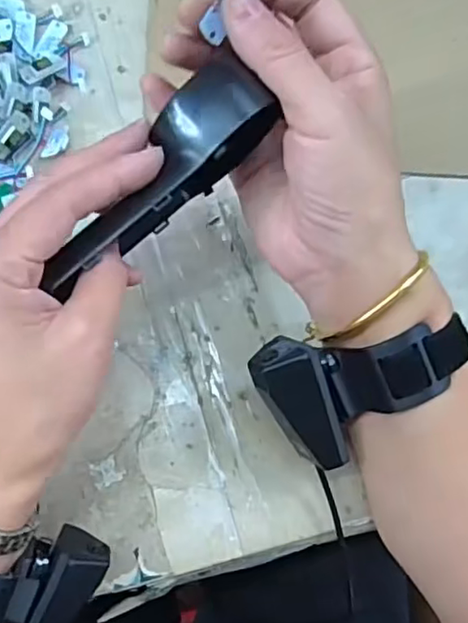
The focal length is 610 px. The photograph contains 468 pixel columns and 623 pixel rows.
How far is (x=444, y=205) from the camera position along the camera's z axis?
41.8 cm

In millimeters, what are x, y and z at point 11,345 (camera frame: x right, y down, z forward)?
(-87, 14, 231)

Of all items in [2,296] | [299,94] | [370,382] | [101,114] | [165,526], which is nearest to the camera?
[2,296]

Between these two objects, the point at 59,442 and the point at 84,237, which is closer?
the point at 59,442

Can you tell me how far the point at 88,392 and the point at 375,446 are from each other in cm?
15.4

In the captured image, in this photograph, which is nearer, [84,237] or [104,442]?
[84,237]

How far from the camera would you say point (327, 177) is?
0.274 meters

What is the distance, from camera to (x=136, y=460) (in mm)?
345

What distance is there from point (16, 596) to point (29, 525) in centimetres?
4.3

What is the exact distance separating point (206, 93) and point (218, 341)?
14.3cm

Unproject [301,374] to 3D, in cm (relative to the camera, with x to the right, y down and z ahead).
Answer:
(3.1, 3.2, 29.7)

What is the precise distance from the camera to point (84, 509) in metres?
0.333

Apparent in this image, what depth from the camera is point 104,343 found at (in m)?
0.254

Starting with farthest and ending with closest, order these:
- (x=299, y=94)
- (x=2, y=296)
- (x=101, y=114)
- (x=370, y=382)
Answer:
(x=101, y=114) → (x=370, y=382) → (x=299, y=94) → (x=2, y=296)

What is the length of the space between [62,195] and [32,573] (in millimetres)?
178

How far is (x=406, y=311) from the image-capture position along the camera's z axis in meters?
0.292

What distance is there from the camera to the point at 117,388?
357mm

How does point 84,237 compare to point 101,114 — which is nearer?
point 84,237

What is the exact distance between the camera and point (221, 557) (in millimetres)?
338

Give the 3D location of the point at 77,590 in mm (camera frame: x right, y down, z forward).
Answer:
(-78, 141, 285)

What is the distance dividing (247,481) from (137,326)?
11.3 cm

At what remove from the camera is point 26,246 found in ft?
0.767

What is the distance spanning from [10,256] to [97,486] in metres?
0.164
